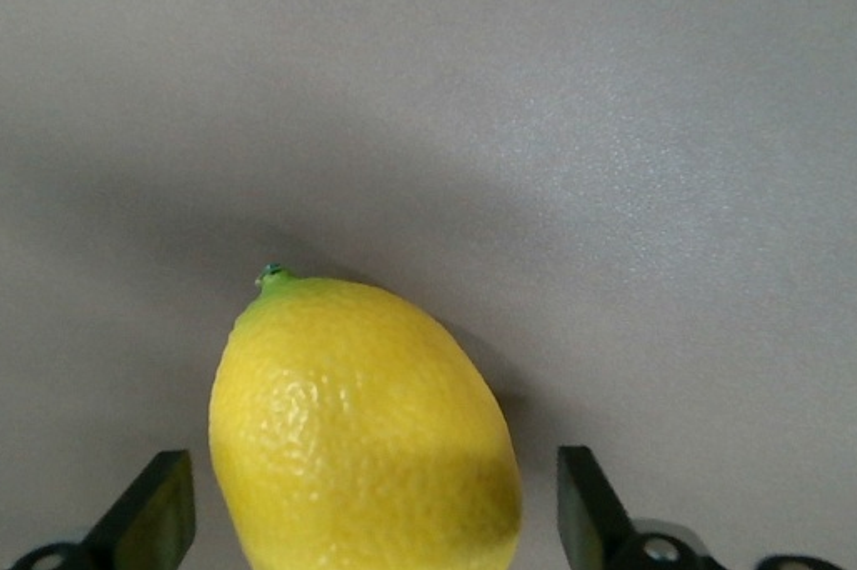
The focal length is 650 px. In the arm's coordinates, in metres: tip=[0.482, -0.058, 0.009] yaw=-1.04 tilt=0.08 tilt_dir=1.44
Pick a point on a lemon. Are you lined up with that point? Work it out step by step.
Lemon: pixel (365, 465)
Where the gripper would land: (376, 460)
Error right in the image ≈ 0.003 m
Error up in the image ≈ 0.017 m
Image right, in the arm's axes = (cos(yaw), sin(yaw)) = (cos(-1.04), sin(-1.04)) = (0.506, -0.862)
Image up, in the arm's axes = (-sin(yaw), cos(yaw)) = (0.862, 0.506)
Move = error right × image right + error up × image up = 0.003 × (0.506, -0.862) + 0.017 × (0.862, 0.506) = (0.016, 0.006) m
New position = tip + move = (0.482, -0.058) + (0.016, 0.006) = (0.498, -0.052) m
Distance to move = √(0.016² + 0.006²) = 0.017 m
Lined up (within 0.02 m)? 0.017 < 0.02, so yes
